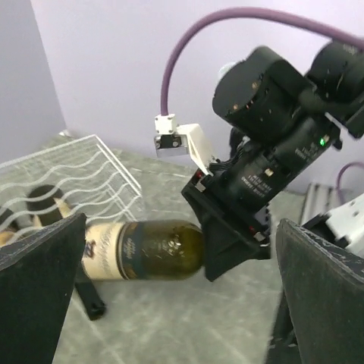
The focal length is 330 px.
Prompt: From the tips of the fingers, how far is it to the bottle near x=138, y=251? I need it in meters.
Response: The gap is 0.237 m.

